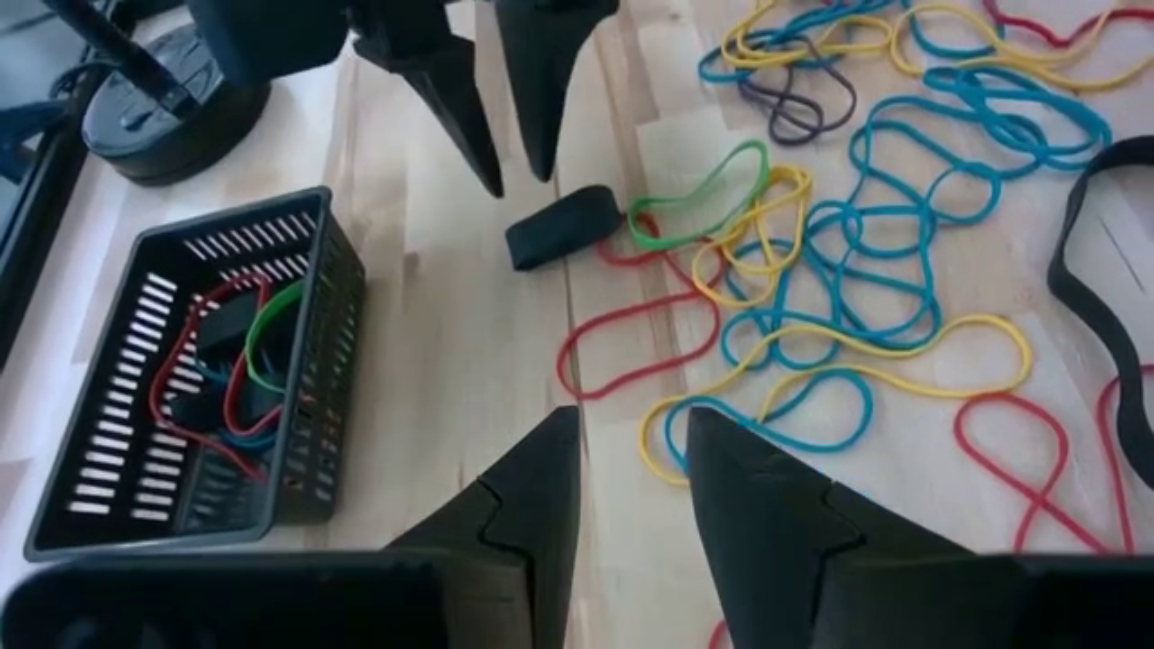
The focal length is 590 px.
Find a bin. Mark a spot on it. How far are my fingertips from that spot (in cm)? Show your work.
Where the fingertips would meet: at (636, 432), depth ≈ 11.0 cm
Bin: at (190, 388), depth ≈ 28.8 cm
Ahead = object depth - fingertip depth = 28.8 - 11.0 = 17.8 cm
Right of the fingertips ≈ -20.5 cm
Down from the fingertips ≈ 1.0 cm
Distance = sqrt(ahead^2 + right^2 + down^2) = sqrt(17.8^2 + (-20.5)^2 + 1.0^2) = 27.2 cm
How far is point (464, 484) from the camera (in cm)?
24.4
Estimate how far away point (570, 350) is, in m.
0.257
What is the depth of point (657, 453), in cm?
22.8
